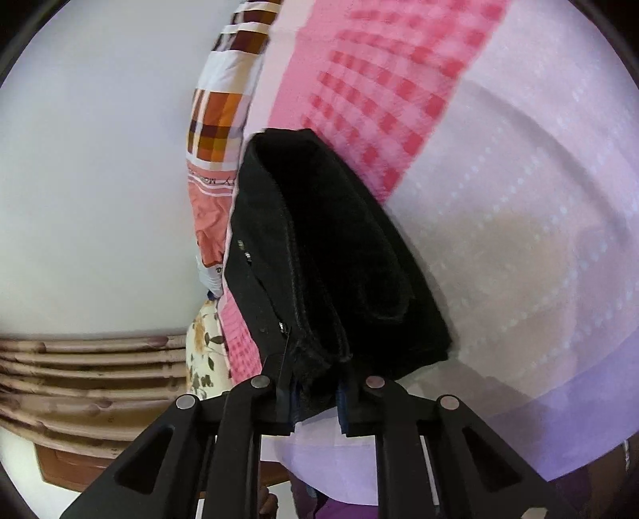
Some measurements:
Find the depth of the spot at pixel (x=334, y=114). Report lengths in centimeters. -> Looks like 16.5cm.
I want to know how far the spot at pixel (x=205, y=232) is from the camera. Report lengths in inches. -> It's 26.5in away.
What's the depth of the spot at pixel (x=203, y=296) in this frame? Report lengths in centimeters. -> About 109.9cm from the camera.
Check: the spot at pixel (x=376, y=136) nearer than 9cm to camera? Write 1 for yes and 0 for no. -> 0
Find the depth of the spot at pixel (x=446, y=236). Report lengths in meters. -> Depth: 0.100m.
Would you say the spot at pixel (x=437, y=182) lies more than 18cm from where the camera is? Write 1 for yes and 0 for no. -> 0
